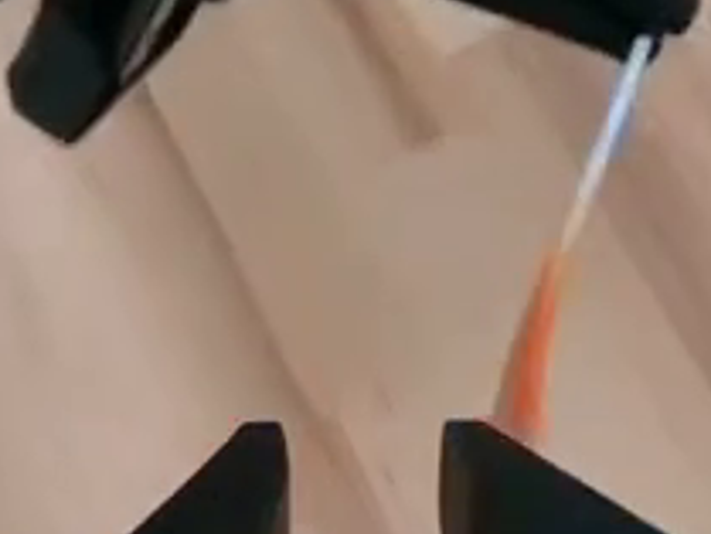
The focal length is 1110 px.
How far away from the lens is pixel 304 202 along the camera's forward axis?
370mm

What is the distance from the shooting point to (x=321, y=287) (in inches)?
14.19

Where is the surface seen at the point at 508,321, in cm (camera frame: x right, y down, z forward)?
(4.8, 1.7, 35.5)

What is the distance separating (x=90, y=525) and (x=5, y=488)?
3.1 centimetres

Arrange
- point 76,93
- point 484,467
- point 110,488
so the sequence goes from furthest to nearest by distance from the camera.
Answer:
1. point 110,488
2. point 76,93
3. point 484,467

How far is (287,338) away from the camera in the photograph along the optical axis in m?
0.36

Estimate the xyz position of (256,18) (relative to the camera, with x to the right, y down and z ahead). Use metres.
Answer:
(-0.036, -0.089, 0.393)

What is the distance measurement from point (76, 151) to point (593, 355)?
0.612 feet

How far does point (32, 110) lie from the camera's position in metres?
0.22

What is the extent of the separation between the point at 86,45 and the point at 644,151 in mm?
219

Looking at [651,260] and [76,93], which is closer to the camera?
[76,93]

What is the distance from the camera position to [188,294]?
1.187ft

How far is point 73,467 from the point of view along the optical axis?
13.58 inches

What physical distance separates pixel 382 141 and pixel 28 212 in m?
0.12

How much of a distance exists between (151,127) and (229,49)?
0.130ft

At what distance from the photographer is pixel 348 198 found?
14.56 inches

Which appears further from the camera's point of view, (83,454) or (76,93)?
(83,454)

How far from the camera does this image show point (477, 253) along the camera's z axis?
36.2cm

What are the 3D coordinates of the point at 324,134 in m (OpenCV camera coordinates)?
(-0.011, -0.045, 0.377)

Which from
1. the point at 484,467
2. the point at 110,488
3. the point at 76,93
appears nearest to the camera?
the point at 484,467

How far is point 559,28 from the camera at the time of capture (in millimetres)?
195

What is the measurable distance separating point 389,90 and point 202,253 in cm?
8.6

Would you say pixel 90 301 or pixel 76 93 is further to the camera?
pixel 90 301
